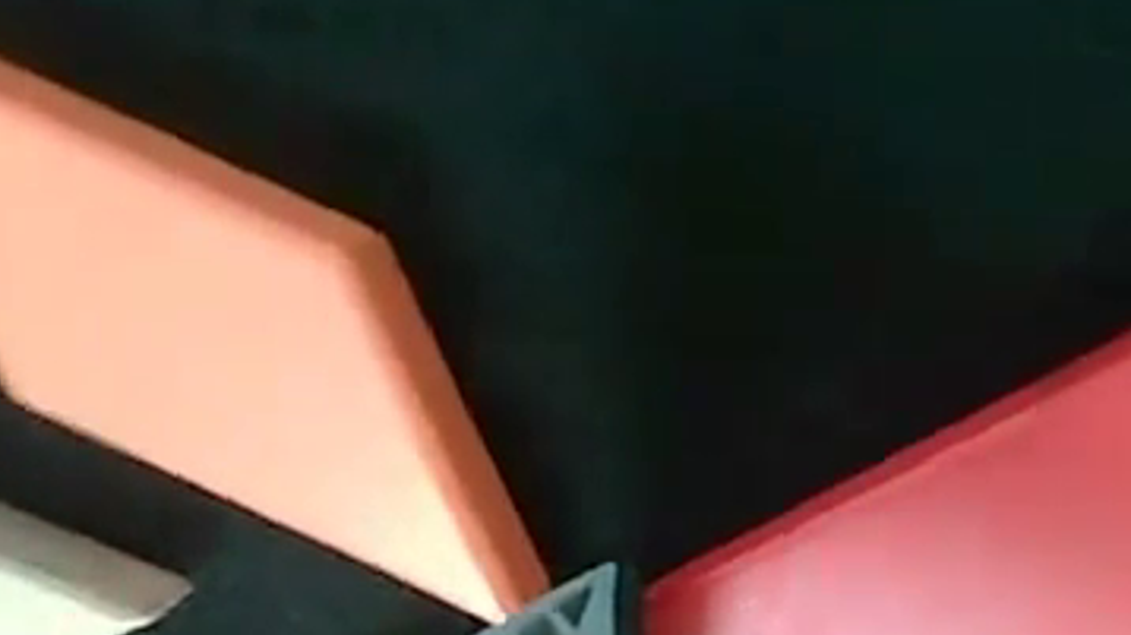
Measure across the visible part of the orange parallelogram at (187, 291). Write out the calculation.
Physical span ≈ 2.7 cm
Edge pixels: (116, 446), (244, 170)
Span in pixels = √((244 − 116)² + (446 − 170)²) = 304 px
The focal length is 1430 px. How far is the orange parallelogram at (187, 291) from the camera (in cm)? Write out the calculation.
Depth = focal length × physical span ÷ span in pixels = 1430 × 2.7 ÷ 304 = 12.7 cm
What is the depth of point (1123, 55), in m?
0.105
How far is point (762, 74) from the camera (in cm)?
11.1
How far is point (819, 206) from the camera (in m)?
0.113
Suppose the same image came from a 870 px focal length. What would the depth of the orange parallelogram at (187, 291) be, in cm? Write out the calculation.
Depth = focal length × physical span ÷ span in pixels = 870 × 2.7 ÷ 304 = 7.7 cm
